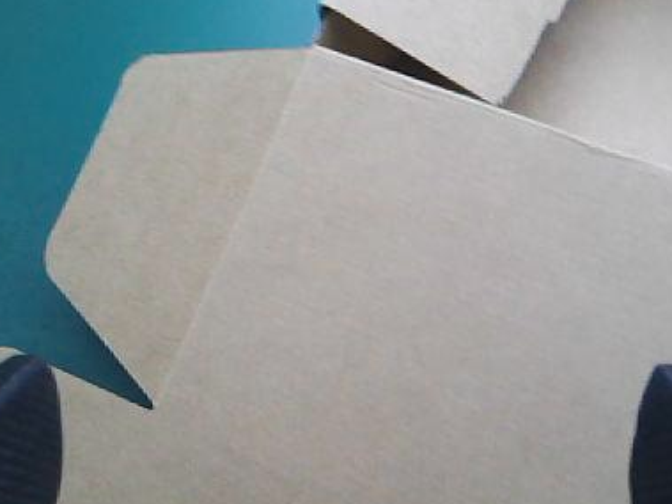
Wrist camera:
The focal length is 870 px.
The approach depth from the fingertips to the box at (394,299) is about 237 mm.
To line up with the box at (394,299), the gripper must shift right.
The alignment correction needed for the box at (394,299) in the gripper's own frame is 22 mm right and 106 mm down.
